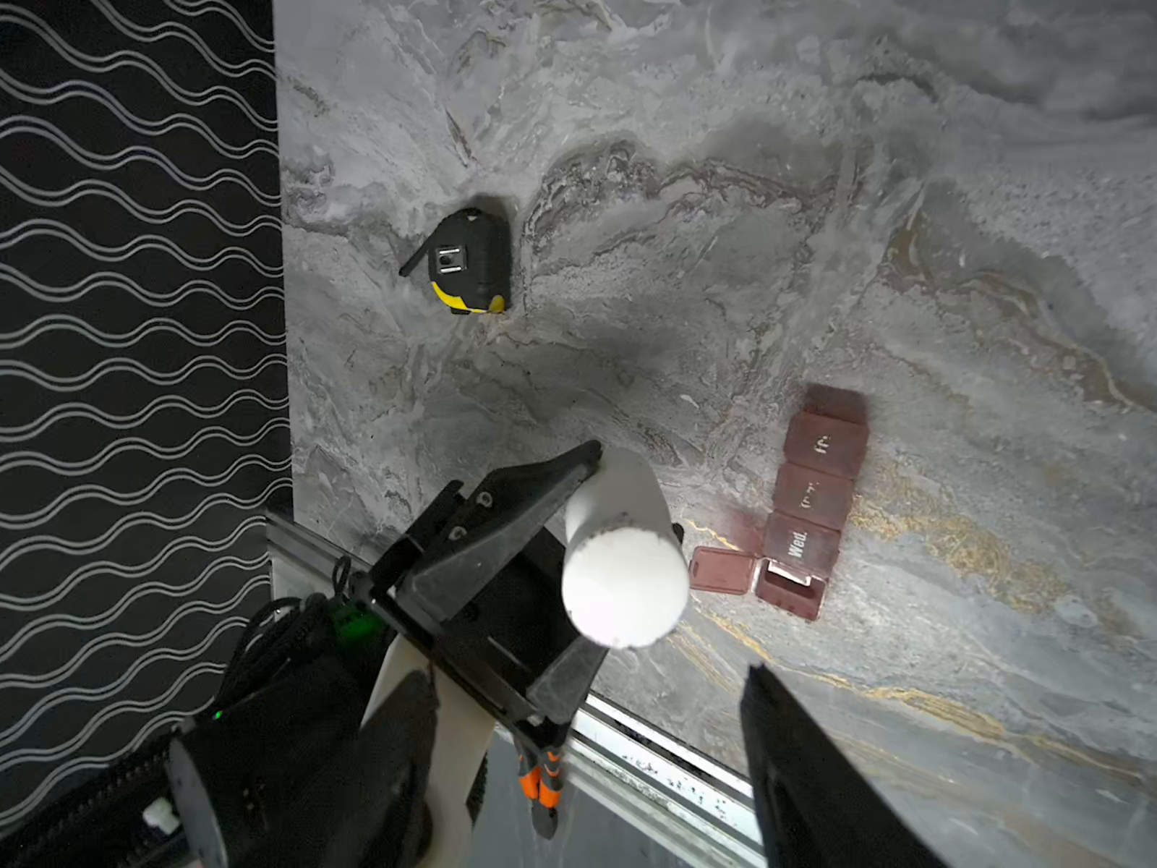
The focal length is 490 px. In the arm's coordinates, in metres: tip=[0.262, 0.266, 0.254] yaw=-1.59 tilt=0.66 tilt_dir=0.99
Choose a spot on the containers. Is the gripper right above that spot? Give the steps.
Containers: pixel (813, 496)
Where the gripper would land: (646, 633)
Offset right in the image ≈ 0.009 m
Offset up in the image ≈ -0.014 m, ignoring height (the point only appears above the landing spot because of the viewpoint)
Image right, in the arm's axes = (cos(yaw), sin(yaw)) = (cos(-1.59), sin(-1.59)) = (-0.019, -1.000)
Image up, in the arm's axes = (-sin(yaw), cos(yaw)) = (1.000, -0.019)
Move = offset right × image right + offset up × image up = 0.009 × (-0.019, -1.000) + (-0.014) × (1.000, -0.019) = (-0.014, -0.009) m
Target = tip + move = (0.262, 0.266) + (-0.014, -0.009) = (0.248, 0.257) m
Length of the move = √((-0.014)² + (-0.009)²) = 0.017 m
Lined up (within 0.02 m)? 0.017 < 0.02, so yes
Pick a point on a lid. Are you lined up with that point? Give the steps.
Lid: pixel (722, 572)
Where the gripper would land: (646, 633)
Offset right in the image ≈ -0.038 m, ignoring height (the point only appears right of the landing spot because of the viewpoint)
Offset up in the image ≈ -0.064 m, ignoring height (the point only appears above the landing spot because of the viewpoint)
Image right, in the arm's axes = (cos(yaw), sin(yaw)) = (cos(-1.59), sin(-1.59)) = (-0.019, -1.000)
Image up, in the arm's axes = (-sin(yaw), cos(yaw)) = (1.000, -0.019)
Move = offset right × image right + offset up × image up = -0.038 × (-0.019, -1.000) + (-0.064) × (1.000, -0.019) = (-0.063, 0.039) m
Target = tip + move = (0.262, 0.266) + (-0.063, 0.039) = (0.199, 0.305) m
Length of the move = √((-0.063)² + 0.039²) = 0.074 m
Lined up (within 0.02 m)? 0.074 ≥ 0.02, so no
